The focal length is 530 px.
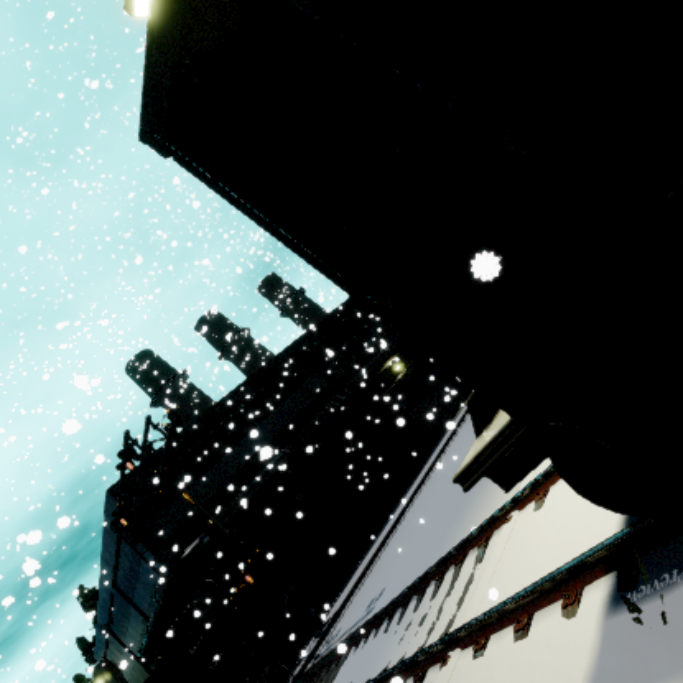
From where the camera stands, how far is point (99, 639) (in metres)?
42.5

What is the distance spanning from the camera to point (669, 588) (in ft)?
11.2

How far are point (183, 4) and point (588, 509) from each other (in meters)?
5.66

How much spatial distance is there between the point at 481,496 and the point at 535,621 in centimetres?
746

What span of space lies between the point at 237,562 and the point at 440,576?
59.0 feet

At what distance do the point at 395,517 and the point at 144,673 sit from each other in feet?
89.8

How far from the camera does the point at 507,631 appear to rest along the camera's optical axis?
5.38m

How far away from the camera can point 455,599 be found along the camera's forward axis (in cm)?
809

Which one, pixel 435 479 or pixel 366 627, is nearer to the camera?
pixel 366 627

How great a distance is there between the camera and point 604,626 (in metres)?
3.81

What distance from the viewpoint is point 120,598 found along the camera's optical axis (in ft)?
110

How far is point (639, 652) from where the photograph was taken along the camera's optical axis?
3291 mm

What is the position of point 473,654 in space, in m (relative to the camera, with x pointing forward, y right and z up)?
(5.79, 1.44, -3.26)

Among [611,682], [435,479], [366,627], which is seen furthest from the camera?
[435,479]

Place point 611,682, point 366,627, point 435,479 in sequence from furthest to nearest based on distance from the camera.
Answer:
point 435,479, point 366,627, point 611,682

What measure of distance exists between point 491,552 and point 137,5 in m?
10.4

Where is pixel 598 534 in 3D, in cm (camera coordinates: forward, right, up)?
(481, 239, -175)

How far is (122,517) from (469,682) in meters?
17.4

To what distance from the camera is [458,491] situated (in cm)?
1560

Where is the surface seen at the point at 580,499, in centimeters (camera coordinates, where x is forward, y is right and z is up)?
(575, 267, -172)

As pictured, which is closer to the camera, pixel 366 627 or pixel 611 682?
pixel 611 682

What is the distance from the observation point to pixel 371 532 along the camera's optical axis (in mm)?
28070
